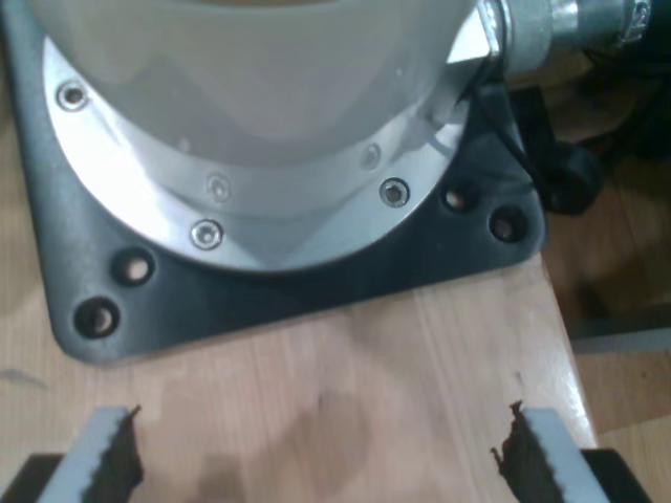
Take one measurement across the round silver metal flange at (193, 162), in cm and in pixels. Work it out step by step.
Real size ≈ 10.1 cm
Edges: (58, 142), (425, 197)
Size in pixels = √((425 − 58)² + (197 − 142)²) = 371 px
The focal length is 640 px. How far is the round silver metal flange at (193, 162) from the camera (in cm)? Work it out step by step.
Depth = focal length × real size ÷ size in pixels = 640 × 10.1 ÷ 371 = 17.4 cm
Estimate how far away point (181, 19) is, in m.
0.085
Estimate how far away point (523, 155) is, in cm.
18.8
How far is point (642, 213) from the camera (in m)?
0.960
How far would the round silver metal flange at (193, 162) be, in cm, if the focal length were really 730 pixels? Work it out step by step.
Depth = focal length × real size ÷ size in pixels = 730 × 10.1 ÷ 371 = 19.9 cm
